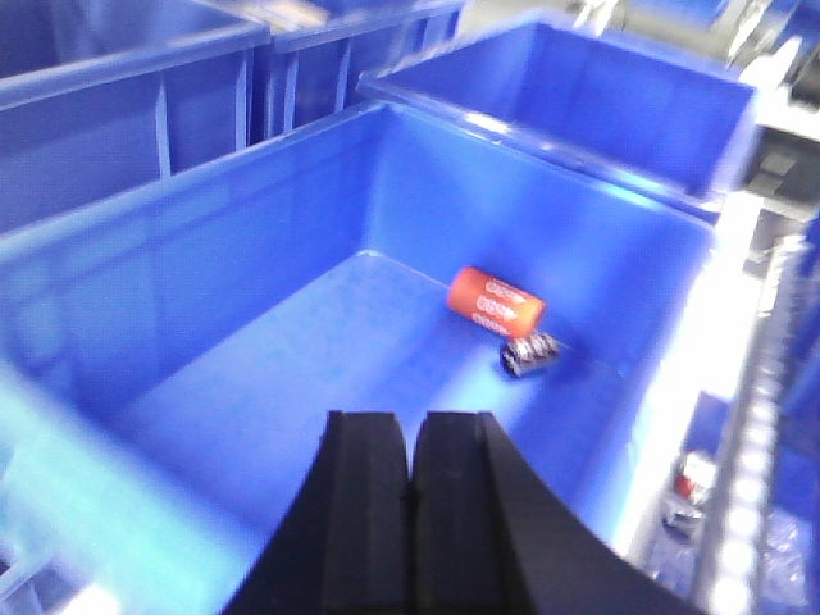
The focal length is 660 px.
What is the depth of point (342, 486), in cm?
9.3
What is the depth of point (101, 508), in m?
0.259
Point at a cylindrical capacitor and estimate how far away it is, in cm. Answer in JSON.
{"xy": [531, 354], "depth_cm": 54.8}
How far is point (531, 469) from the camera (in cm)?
9.8
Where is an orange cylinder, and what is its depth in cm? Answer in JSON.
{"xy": [493, 301], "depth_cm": 57.6}
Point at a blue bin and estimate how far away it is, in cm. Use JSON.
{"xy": [255, 320], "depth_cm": 54.5}
